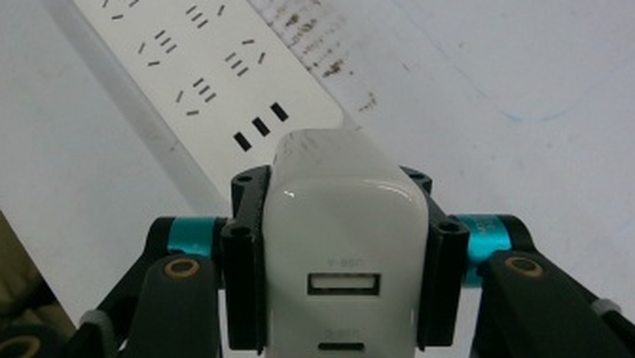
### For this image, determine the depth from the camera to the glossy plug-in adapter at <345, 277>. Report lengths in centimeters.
About 7.8 cm.

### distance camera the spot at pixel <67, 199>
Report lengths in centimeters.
About 26.5 cm.

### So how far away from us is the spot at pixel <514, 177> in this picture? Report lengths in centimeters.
About 26.3 cm.

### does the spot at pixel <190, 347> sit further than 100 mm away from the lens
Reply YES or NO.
NO.

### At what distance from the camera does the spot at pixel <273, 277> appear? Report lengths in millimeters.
About 77 mm.

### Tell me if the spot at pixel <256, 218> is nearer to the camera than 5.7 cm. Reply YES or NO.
NO.

